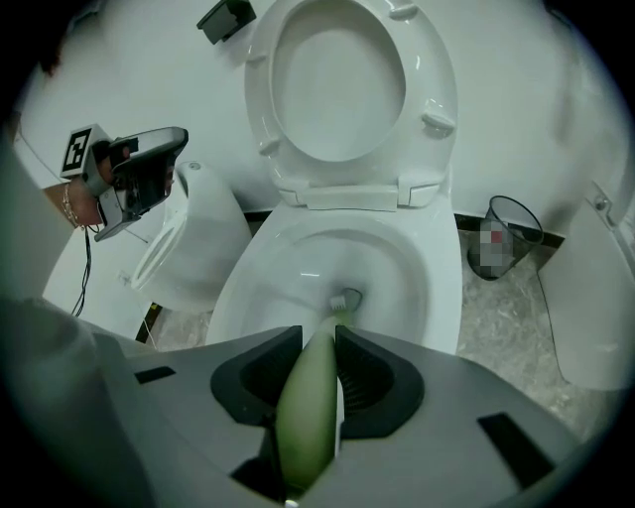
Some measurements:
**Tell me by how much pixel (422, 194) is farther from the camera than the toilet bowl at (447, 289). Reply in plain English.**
Something like 5.9 centimetres.

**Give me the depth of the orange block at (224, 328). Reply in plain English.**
I don't see any orange block in this image.

